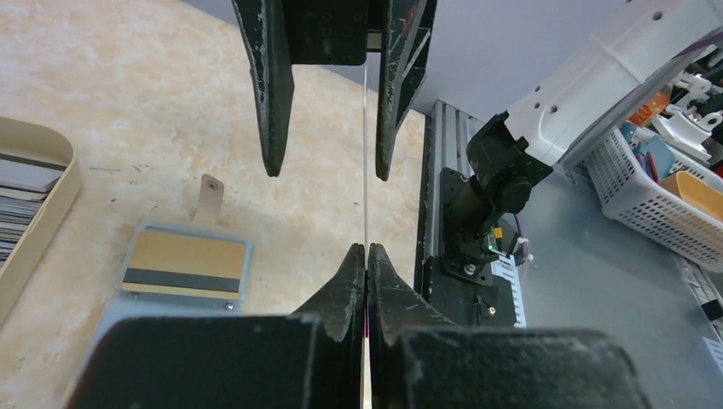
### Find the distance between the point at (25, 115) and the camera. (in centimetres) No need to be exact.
about 35 centimetres

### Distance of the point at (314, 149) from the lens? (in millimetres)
about 488 millimetres

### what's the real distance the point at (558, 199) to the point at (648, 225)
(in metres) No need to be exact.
about 0.17 metres

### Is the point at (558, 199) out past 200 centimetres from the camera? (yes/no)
no

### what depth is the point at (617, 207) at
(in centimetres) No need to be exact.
about 67 centimetres

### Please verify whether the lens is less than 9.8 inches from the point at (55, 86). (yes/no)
no

